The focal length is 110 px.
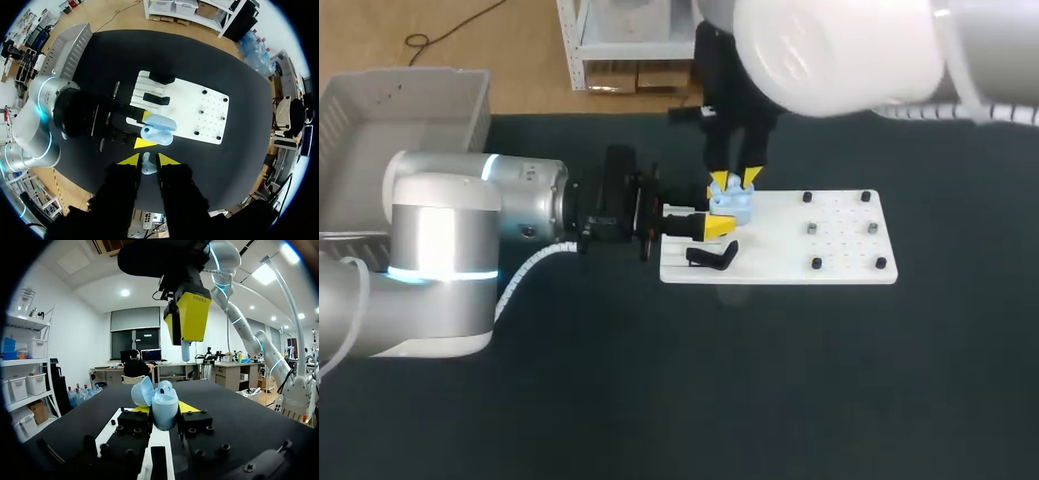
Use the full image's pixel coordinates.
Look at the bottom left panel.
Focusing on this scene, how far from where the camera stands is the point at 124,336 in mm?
2986

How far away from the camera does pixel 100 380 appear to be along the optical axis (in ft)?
8.41

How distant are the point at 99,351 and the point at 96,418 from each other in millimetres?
2983

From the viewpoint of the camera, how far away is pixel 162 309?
290.7 cm

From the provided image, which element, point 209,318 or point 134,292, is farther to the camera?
point 209,318

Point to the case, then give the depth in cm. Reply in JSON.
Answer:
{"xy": [164, 400], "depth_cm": 9.1}

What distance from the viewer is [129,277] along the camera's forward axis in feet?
4.65

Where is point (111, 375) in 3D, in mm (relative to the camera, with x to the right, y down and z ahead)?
(-1494, 383, 2681)

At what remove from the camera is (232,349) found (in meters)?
2.74

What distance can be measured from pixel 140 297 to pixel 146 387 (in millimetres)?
2788

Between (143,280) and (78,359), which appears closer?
(143,280)

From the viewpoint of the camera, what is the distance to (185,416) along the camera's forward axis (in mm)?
78

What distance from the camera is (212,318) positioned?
2.74 m

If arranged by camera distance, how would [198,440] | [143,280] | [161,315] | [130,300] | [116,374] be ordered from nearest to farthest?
1. [198,440]
2. [143,280]
3. [130,300]
4. [116,374]
5. [161,315]

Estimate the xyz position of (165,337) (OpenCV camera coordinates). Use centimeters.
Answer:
(2.3, -68.1, 289.2)

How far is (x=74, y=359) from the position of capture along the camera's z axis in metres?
1.62

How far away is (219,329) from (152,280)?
2281 mm

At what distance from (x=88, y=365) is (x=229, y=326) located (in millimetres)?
4201
